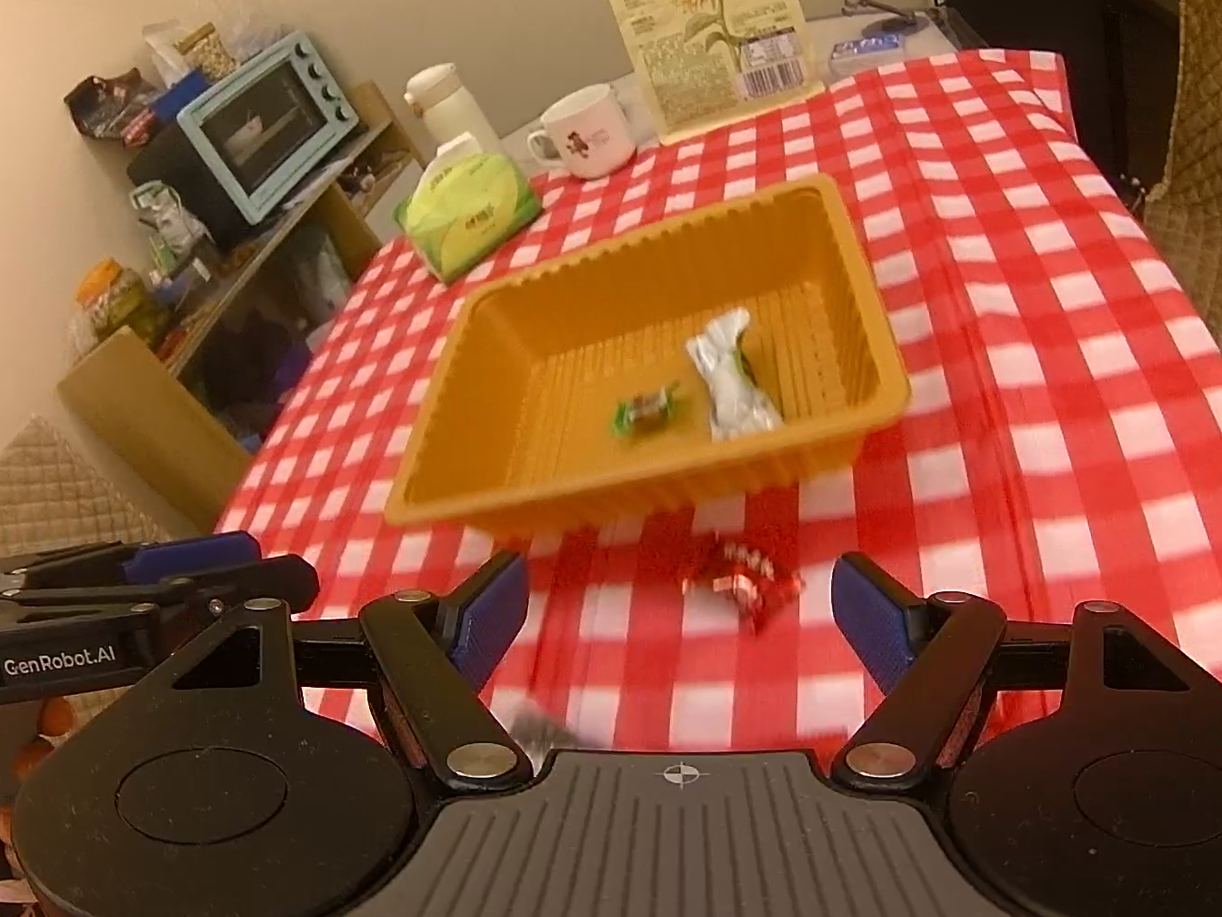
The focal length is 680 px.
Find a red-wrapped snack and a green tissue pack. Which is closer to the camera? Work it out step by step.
Red-wrapped snack: at (735, 569), depth ≈ 30.7 cm
Green tissue pack: at (472, 200), depth ≈ 65.3 cm
Depths: 30.7 < 65.3
Answer: red-wrapped snack
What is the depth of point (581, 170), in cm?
70.7
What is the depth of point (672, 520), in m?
0.357
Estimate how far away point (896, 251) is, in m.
0.439
